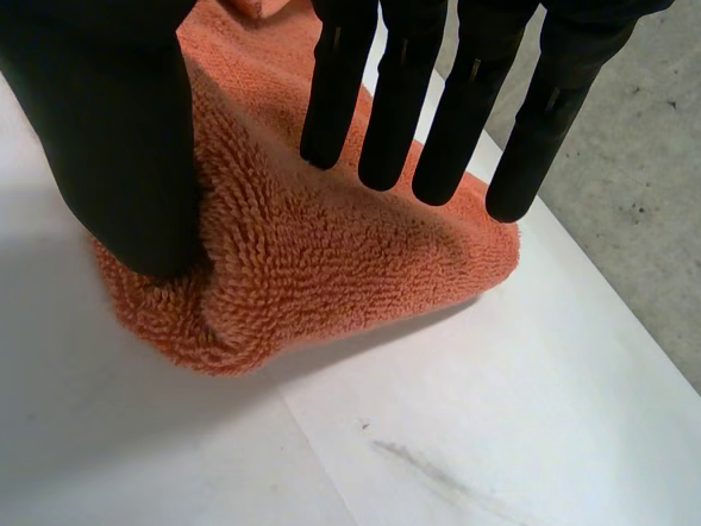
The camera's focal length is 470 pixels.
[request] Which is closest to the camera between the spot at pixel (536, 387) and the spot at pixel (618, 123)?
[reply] spot at pixel (536, 387)
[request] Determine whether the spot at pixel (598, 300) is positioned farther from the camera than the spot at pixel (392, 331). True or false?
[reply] True
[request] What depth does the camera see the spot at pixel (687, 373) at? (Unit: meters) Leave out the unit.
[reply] 0.540
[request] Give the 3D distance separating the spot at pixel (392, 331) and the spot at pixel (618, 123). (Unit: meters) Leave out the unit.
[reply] 0.497
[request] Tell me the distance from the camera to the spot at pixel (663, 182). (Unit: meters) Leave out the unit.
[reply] 0.527
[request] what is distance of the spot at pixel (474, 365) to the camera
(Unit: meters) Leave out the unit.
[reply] 0.215
